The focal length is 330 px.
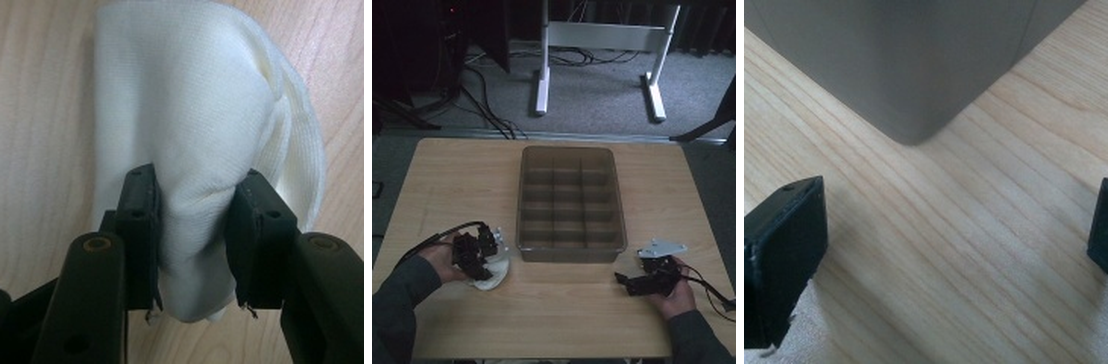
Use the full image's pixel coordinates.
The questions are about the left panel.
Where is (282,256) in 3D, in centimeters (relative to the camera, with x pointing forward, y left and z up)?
(7.6, -2.3, -1.7)

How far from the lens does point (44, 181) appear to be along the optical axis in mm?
125

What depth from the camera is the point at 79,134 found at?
124 millimetres

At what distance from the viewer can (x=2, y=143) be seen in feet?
0.400

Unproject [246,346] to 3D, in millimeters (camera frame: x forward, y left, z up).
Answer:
(137, -26, -68)

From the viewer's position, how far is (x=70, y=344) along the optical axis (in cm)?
4.8

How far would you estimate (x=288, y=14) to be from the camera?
0.398ft

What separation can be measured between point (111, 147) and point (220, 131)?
0.035 m

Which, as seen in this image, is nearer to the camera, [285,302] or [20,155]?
[285,302]

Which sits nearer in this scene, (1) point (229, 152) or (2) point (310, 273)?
(2) point (310, 273)

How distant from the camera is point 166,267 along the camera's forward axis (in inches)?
3.78

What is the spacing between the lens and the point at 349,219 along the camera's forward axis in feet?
0.435

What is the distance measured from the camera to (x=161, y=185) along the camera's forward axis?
93 mm

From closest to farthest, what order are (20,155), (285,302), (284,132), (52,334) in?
(52,334)
(285,302)
(284,132)
(20,155)

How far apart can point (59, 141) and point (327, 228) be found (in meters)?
0.109

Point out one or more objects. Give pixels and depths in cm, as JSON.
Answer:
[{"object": "sock", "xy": [203, 114], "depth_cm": 8.5}]

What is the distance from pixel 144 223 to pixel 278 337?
0.096m
